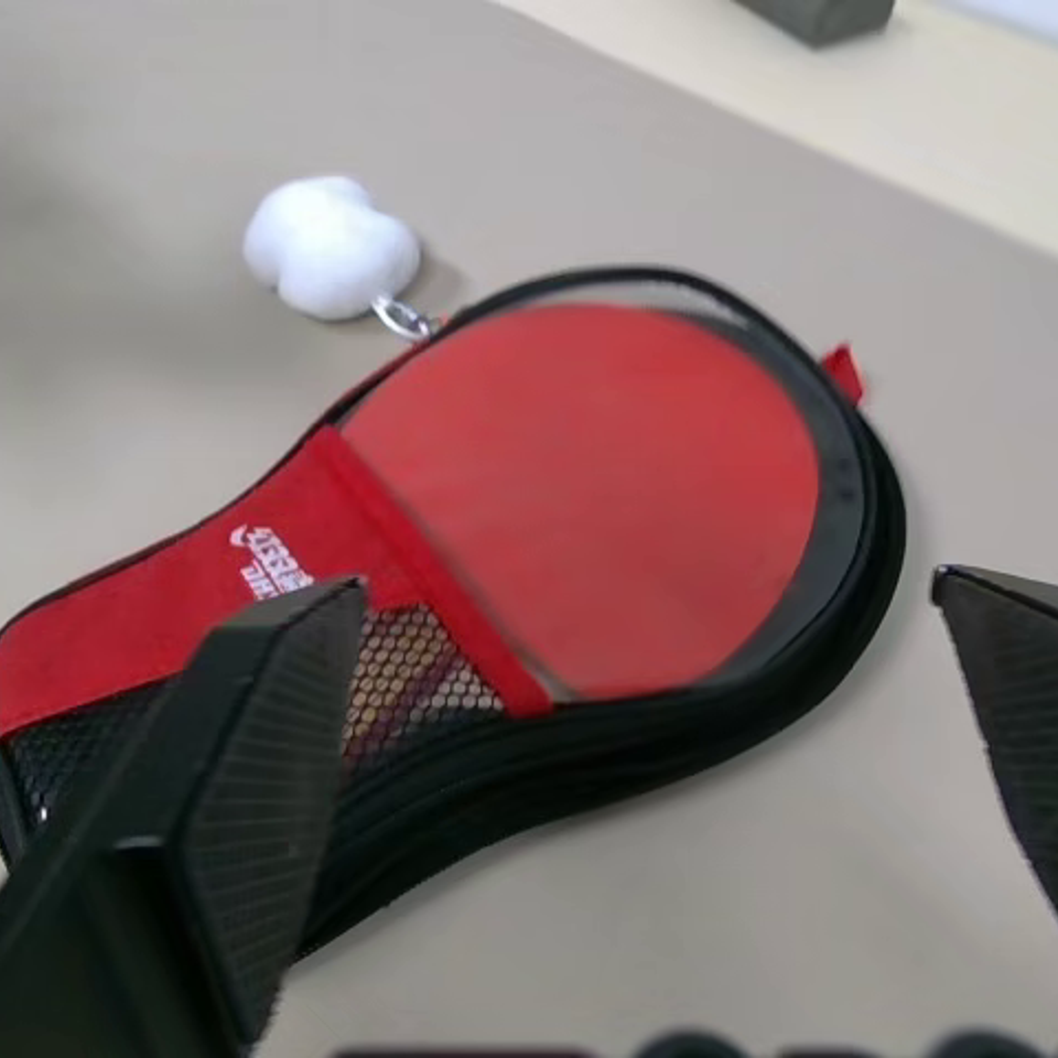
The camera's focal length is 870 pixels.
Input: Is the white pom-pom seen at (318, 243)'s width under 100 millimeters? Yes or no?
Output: Yes.
